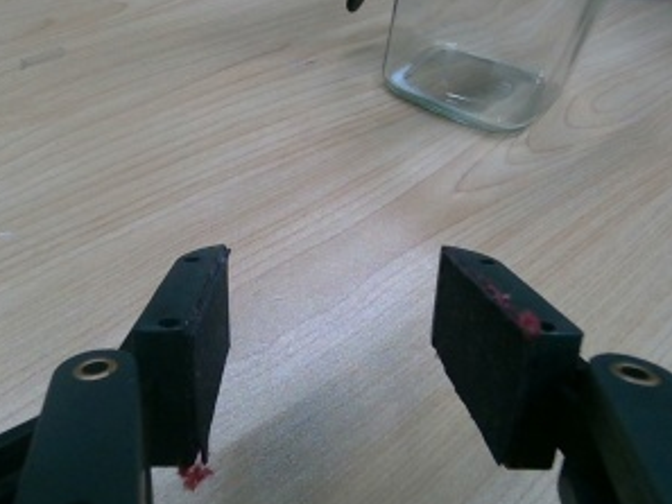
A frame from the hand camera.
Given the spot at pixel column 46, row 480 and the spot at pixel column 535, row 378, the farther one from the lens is the spot at pixel column 535, row 378.
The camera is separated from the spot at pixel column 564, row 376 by 7.8 cm.
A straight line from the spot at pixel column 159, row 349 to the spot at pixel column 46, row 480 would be 2.6 cm long.
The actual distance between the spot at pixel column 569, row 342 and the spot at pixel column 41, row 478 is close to 7.2 cm.
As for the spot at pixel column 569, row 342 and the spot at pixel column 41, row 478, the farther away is the spot at pixel column 569, row 342.
